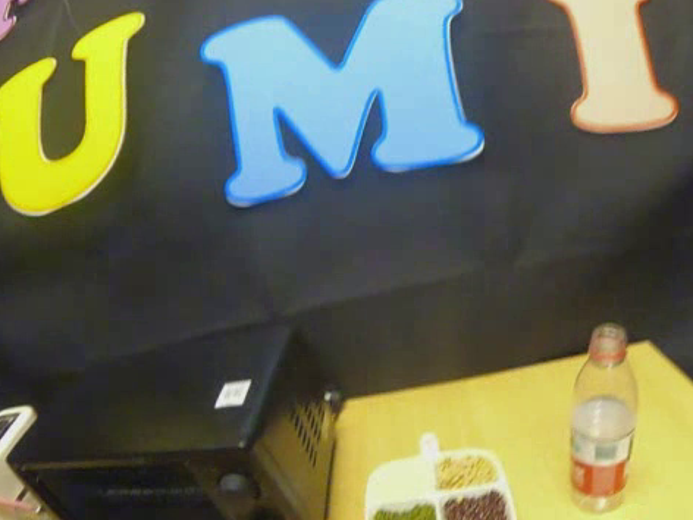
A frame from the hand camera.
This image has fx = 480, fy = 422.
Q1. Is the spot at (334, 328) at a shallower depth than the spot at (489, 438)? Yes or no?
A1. No

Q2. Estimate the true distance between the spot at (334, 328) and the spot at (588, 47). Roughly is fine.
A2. About 55 cm

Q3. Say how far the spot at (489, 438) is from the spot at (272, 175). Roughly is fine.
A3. About 46 cm

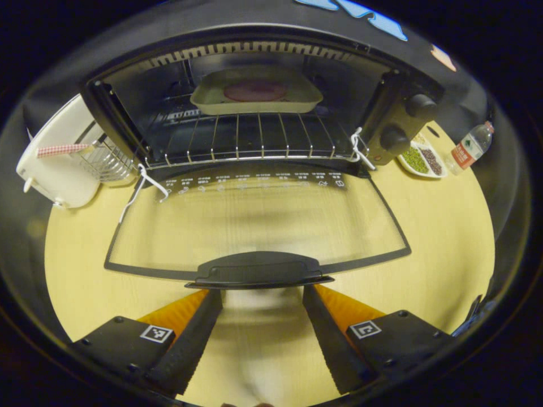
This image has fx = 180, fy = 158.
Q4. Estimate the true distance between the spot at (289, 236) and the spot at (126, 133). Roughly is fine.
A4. About 22 cm

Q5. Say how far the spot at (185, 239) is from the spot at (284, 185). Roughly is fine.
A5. About 14 cm

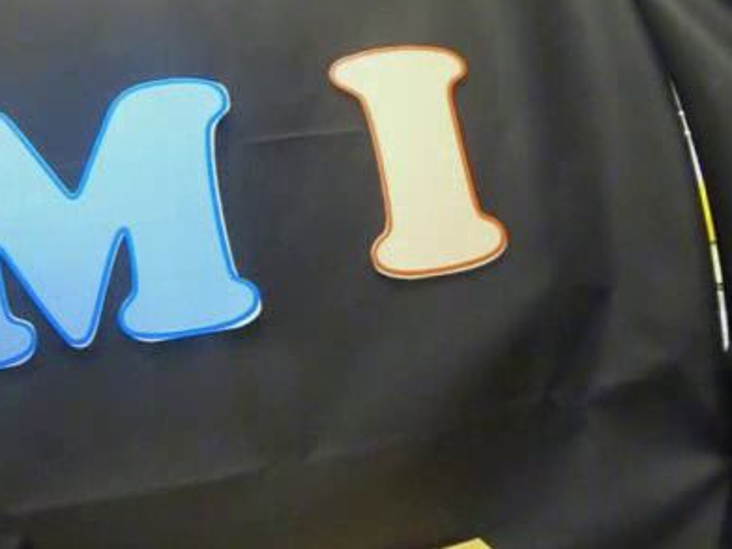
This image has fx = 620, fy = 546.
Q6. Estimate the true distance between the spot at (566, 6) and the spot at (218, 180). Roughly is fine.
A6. About 53 cm

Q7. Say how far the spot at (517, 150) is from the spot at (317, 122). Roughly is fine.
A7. About 24 cm

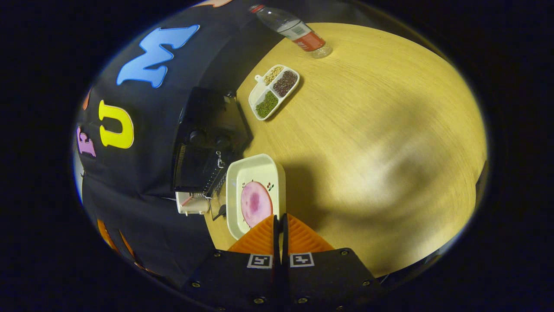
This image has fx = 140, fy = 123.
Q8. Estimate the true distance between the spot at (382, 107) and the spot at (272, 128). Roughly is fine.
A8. About 23 cm

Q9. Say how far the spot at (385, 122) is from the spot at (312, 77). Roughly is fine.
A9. About 18 cm

